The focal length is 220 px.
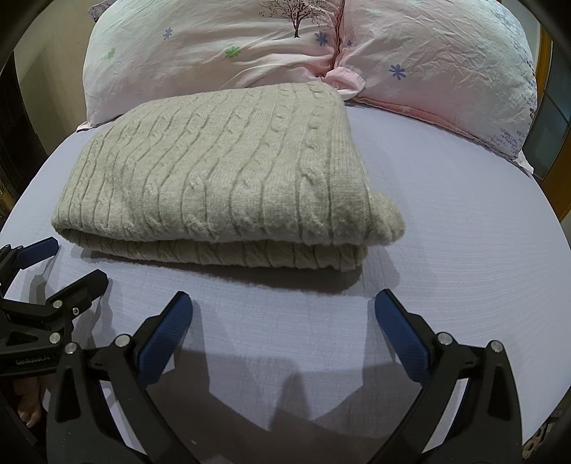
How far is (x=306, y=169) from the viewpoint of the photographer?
0.093 metres

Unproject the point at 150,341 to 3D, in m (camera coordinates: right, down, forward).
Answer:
(-0.052, 0.042, 0.070)

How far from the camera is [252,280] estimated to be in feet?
0.445

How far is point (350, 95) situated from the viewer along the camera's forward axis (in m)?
0.276

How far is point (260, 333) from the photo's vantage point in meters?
0.120

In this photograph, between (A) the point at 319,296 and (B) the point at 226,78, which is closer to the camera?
(A) the point at 319,296

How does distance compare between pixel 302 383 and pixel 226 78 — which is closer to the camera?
pixel 302 383

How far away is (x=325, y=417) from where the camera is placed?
0.296ft

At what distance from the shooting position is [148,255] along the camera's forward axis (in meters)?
0.133

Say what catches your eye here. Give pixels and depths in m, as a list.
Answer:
- bed (452, 202): 0.171 m

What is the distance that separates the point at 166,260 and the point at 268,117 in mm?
115

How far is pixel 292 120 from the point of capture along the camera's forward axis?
0.123 meters

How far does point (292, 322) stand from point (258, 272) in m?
0.038

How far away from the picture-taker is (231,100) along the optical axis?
0.472 ft

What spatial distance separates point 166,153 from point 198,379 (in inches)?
5.36

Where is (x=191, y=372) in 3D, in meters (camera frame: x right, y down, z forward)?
(-0.053, 0.081, 0.105)

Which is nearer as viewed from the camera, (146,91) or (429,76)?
(429,76)
